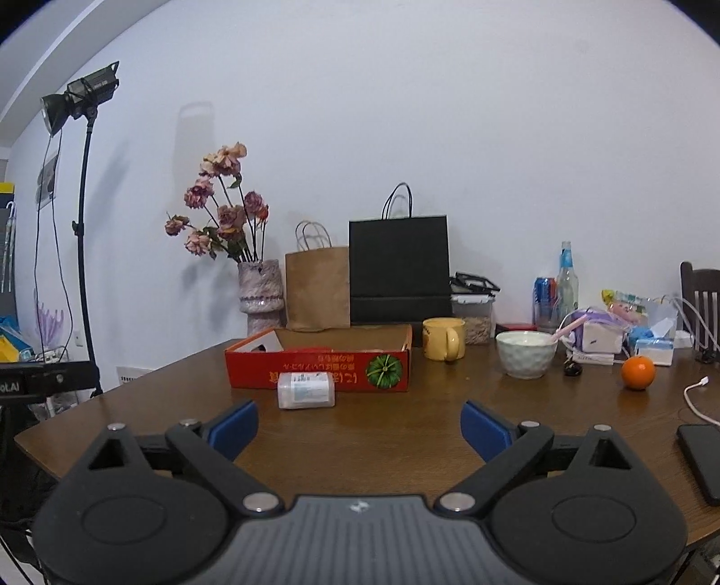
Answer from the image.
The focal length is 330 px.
Question: The point at x=357, y=69 or the point at x=109, y=384: which one is nearer the camera? Answer in a sentence.
Answer: Between the point at x=109, y=384 and the point at x=357, y=69, the nearer to the camera turns out to be the point at x=357, y=69.

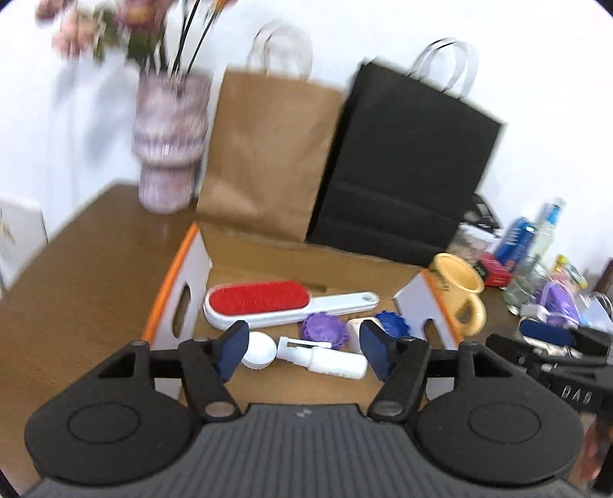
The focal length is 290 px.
Question: The point at x=90, y=305 or the point at x=267, y=14: which one is nearer the camera? Answer in a sentence.
Answer: Between the point at x=267, y=14 and the point at x=90, y=305, the nearer to the camera turns out to be the point at x=90, y=305.

